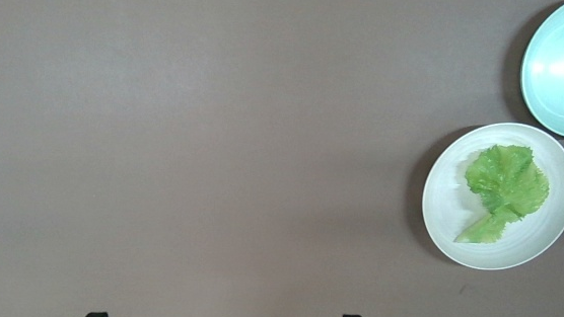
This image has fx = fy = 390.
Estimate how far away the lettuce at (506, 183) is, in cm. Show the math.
Real size ≈ 14.6 cm
Opposite edges: (498, 239), (512, 145)
Apparent size = sqrt((512 - 498)^2 + (239 - 145)^2) = 95 px
Distance from the camera = focal length * real size / apparent size = 390 * 14.6 / 95 = 59.9 cm
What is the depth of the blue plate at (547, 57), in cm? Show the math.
Real size ≈ 14.9 cm
Opposite edges: (546, 19), (546, 127)
Apparent size = 127 - 19 = 108 px
Distance from the camera = focal length * real size / apparent size = 390 * 14.9 / 108 = 53.8 cm
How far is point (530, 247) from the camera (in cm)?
60.2
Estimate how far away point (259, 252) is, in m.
0.642
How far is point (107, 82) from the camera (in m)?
0.598
